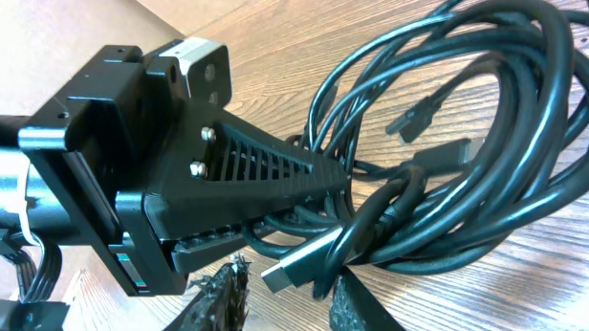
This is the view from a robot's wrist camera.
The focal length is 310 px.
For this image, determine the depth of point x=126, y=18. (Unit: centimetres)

80.7 centimetres.

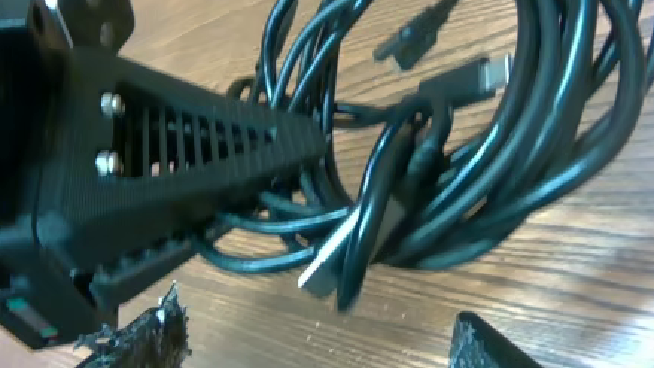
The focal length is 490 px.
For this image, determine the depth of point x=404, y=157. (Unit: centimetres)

11.2 centimetres.

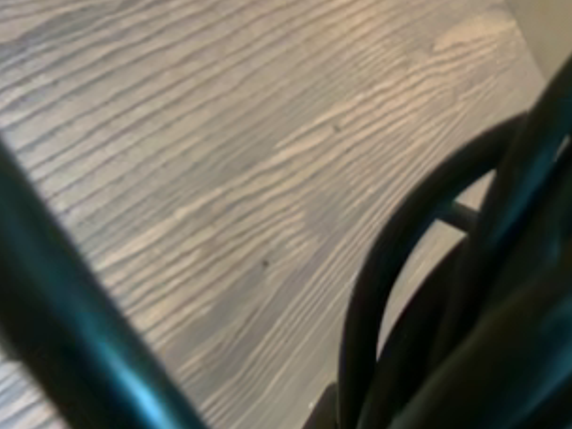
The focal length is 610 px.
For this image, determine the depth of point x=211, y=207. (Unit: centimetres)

37.5 centimetres.

